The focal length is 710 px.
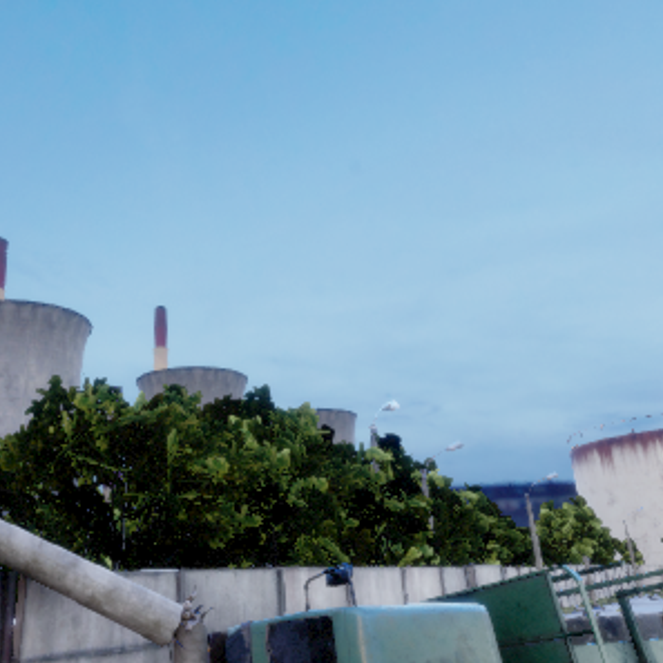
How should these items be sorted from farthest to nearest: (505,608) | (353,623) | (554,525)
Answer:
(554,525) → (505,608) → (353,623)

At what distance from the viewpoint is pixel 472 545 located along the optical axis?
5313 centimetres

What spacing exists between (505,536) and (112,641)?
63.4m

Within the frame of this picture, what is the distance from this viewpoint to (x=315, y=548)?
16.3 metres

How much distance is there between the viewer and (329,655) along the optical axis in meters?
8.70

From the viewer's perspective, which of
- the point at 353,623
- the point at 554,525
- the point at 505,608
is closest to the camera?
the point at 353,623

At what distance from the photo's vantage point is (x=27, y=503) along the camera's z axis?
13489mm

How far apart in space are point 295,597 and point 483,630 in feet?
19.4

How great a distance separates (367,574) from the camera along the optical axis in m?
15.9

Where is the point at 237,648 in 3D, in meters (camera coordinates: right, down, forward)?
(-1.16, 3.66, 8.23)

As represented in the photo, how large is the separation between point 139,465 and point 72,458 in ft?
6.23

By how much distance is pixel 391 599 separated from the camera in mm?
16797

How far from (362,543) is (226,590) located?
5806 millimetres

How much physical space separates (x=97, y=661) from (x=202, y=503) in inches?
197

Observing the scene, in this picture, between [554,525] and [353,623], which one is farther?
[554,525]

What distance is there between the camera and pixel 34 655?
302 inches

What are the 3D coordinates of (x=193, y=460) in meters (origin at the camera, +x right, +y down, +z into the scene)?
(-2.68, 2.44, 13.06)

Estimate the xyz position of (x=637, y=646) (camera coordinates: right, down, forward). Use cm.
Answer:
(430, 469, 1196)

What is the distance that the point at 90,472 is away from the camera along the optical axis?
13.8m

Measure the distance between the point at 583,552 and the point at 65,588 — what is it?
3391 inches

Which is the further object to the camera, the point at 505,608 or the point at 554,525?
the point at 554,525

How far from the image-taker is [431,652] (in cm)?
762
